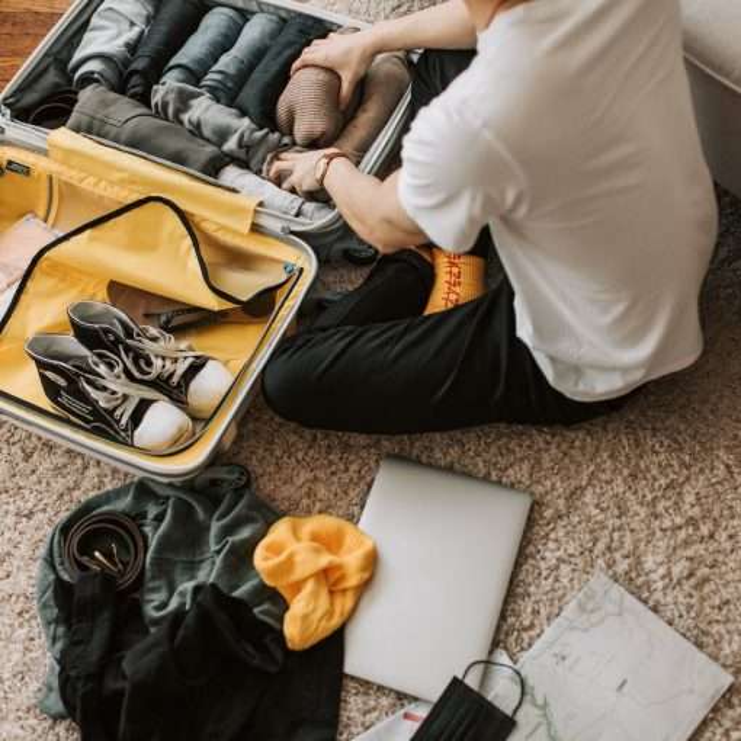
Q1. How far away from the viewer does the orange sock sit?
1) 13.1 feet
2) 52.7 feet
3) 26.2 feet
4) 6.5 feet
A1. 4

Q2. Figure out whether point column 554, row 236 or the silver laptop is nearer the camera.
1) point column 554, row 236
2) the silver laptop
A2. 1

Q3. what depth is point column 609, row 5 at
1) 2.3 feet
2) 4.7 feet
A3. 2

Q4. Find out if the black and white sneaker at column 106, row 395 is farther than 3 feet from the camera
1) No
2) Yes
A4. 2

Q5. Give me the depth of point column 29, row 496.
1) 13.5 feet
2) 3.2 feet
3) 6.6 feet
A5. 3

